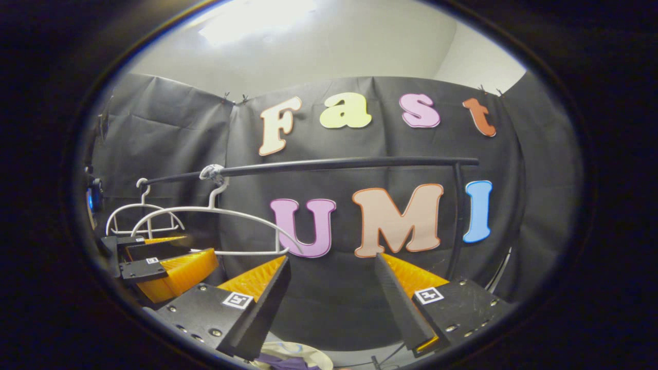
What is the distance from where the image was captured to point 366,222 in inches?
23.16

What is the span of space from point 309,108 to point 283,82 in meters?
0.427

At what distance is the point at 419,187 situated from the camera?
55.3 cm

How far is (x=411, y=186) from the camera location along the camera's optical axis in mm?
566

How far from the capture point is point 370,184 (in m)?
0.610

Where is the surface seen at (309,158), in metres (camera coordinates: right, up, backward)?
(-0.092, 0.152, -0.698)

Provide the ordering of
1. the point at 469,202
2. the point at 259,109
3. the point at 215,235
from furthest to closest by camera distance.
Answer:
the point at 259,109
the point at 215,235
the point at 469,202

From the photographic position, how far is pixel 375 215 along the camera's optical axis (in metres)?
0.580

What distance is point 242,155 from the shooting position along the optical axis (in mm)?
799

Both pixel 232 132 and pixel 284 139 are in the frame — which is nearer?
pixel 284 139

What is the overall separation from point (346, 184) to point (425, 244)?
42.6 centimetres

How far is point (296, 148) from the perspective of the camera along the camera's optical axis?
2.374 ft

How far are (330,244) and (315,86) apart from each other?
0.936 meters

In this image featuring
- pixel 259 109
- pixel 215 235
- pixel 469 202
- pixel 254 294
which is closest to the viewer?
pixel 254 294

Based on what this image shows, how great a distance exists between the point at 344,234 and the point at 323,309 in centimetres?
45.4

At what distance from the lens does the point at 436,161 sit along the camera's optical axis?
24.2 cm

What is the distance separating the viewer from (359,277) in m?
0.575

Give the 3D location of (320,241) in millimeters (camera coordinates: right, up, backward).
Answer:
(-40, -239, -634)

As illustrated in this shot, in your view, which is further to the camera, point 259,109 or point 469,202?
point 259,109

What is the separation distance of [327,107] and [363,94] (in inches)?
7.86

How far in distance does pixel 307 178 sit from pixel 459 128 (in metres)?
0.776

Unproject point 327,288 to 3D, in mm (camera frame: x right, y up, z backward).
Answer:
(-11, -489, -592)

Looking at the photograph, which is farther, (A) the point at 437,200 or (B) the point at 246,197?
(B) the point at 246,197
